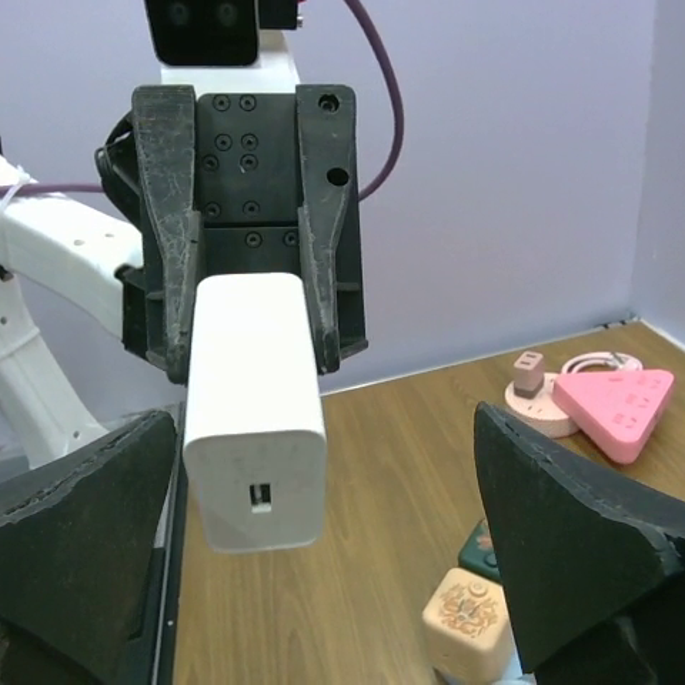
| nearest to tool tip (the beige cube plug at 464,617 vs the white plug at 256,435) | The white plug |
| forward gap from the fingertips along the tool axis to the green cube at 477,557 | 8 cm |
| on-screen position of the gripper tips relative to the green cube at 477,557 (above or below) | Above |
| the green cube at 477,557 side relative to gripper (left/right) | Right |
